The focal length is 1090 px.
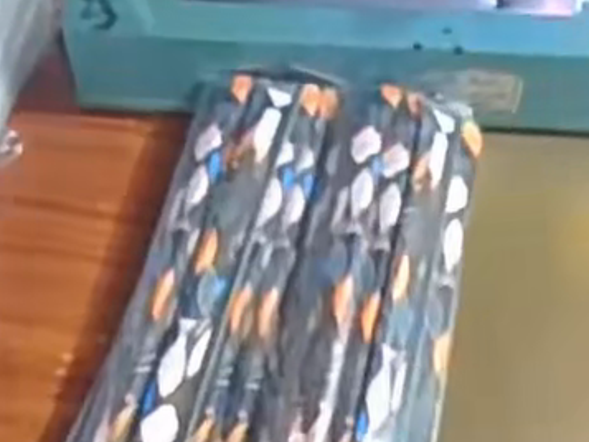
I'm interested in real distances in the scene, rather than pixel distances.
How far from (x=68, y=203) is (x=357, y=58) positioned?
166 mm

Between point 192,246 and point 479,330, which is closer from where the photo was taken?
point 192,246

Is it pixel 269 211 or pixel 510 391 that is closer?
pixel 269 211

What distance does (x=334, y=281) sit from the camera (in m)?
0.480

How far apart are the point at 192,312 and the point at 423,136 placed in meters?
0.140

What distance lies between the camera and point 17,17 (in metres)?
0.605

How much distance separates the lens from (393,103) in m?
0.539

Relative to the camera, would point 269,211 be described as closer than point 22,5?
Yes

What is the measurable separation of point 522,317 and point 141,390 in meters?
0.278

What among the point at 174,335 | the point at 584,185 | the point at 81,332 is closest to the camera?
the point at 174,335

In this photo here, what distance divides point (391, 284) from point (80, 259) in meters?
0.172

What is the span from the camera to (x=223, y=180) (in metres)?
0.523

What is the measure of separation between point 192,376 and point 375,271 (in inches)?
3.59

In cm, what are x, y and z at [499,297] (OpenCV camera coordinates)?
(12.6, 4.8, 66.7)

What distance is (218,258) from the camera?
504mm

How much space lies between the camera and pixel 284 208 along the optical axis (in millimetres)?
520

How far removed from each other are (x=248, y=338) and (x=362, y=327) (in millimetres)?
51

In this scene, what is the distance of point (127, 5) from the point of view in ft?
1.807

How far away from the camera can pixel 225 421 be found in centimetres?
46.8

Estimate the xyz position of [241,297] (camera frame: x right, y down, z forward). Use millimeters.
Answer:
(-23, 34, 495)

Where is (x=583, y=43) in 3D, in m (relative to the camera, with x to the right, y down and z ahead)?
(0.146, -0.090, 0.538)

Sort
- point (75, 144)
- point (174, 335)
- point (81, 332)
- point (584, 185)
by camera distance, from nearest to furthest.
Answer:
1. point (174, 335)
2. point (81, 332)
3. point (75, 144)
4. point (584, 185)

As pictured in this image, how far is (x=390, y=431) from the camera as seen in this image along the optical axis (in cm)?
45.6
